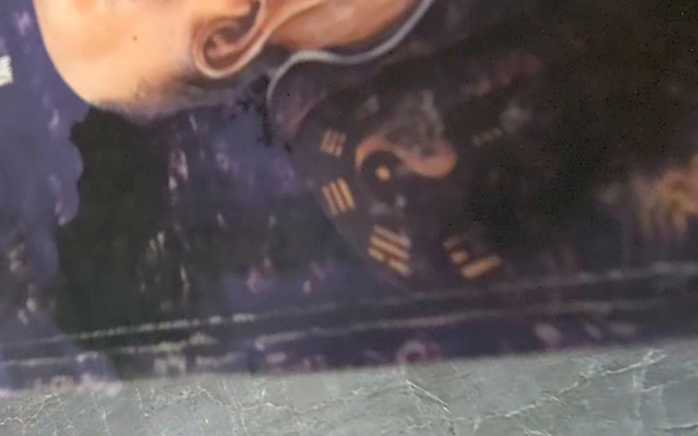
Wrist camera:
In this photo, of the surface at [638, 33] and the surface at [650, 401], the more distant one is the surface at [650, 401].
The surface at [56, 218] has a depth from the camera of 86 millimetres.
The camera depth at the surface at [344, 137] is 79 millimetres.
Comparing the surface at [195, 280] with the surface at [297, 425], the object at greater depth is the surface at [297, 425].
